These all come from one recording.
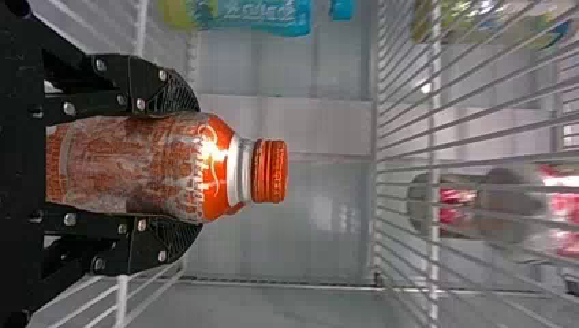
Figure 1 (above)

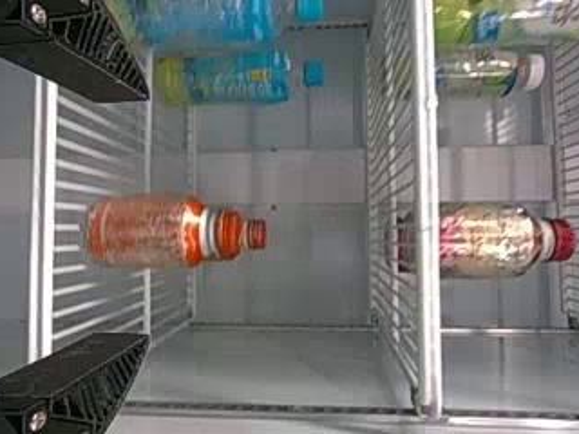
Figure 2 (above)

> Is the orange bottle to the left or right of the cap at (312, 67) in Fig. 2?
left
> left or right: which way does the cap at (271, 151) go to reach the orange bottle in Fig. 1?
left
